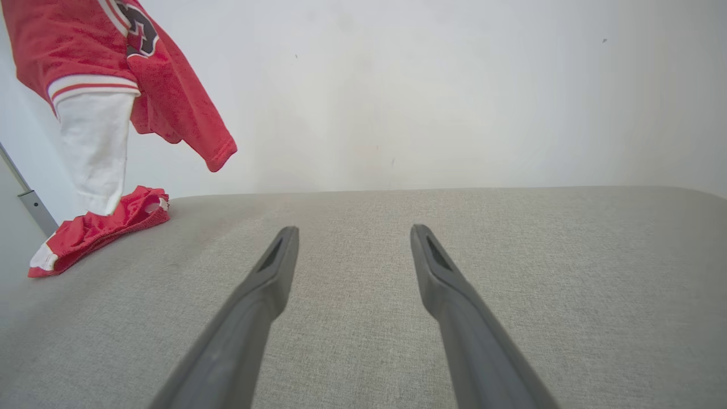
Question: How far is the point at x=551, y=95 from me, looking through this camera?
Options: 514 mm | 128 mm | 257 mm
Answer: 514 mm

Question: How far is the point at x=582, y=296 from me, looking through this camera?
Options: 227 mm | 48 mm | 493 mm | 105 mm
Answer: 227 mm

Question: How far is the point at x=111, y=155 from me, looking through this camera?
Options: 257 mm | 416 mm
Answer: 257 mm

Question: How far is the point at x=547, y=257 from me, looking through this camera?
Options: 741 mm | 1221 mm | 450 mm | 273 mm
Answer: 273 mm

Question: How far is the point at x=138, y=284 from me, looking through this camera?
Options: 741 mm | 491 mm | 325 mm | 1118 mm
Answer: 325 mm

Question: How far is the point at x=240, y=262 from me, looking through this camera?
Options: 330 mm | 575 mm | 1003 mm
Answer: 330 mm

